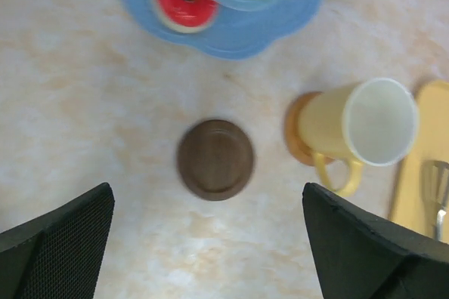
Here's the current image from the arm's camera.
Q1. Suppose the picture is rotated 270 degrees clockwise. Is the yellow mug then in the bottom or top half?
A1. top

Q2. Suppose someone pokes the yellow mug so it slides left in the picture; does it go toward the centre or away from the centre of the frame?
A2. toward the centre

